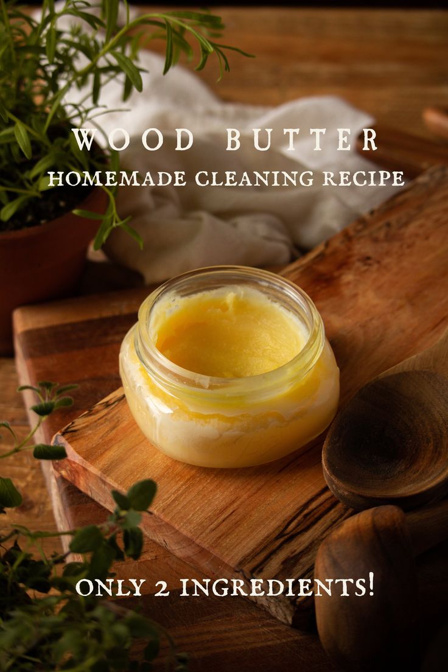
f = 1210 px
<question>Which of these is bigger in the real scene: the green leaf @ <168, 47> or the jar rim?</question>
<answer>For the green leaf @ <168, 47> versus the jar rim, the larger object is the jar rim.</answer>
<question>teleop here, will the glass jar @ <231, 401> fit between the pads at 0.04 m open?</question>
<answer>No.</answer>
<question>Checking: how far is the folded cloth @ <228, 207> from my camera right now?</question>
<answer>The folded cloth @ <228, 207> has a depth from the camera of 0.647 m.</answer>
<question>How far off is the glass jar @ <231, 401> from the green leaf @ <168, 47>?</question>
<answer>The 3D distance between the green leaf @ <168, 47> and the glass jar @ <231, 401> comes to 0.147 m.</answer>
